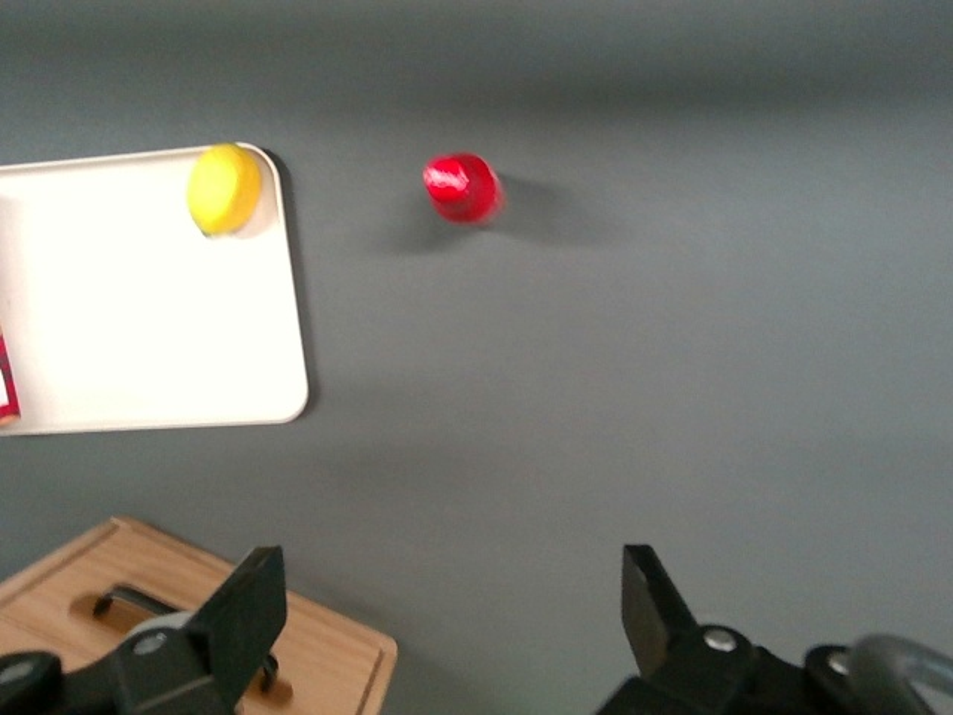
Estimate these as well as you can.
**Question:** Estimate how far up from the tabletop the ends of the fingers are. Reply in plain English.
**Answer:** To bring its tips level with the tabletop, the hand must descend 0.394 m.

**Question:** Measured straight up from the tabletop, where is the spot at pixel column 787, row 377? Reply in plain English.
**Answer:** Measured up from the tabletop, the spot at pixel column 787, row 377 is at 0.000 m.

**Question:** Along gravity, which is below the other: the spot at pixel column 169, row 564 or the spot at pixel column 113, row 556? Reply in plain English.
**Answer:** Of the spot at pixel column 169, row 564 and the spot at pixel column 113, row 556, the spot at pixel column 169, row 564 is lower.

